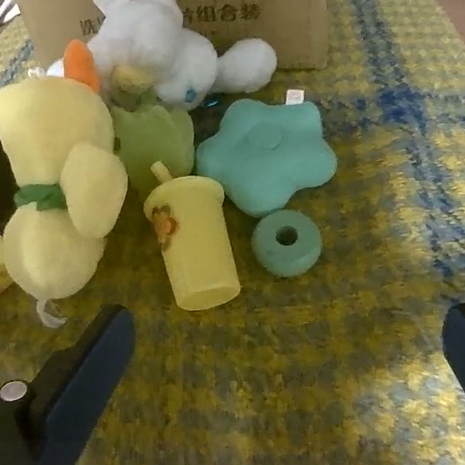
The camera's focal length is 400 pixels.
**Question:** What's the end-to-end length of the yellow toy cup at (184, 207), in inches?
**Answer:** approximately 2.5 in

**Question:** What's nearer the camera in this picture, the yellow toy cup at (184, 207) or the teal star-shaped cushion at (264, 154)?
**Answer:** the yellow toy cup

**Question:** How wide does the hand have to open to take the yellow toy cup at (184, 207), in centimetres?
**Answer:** approximately 3.3 cm

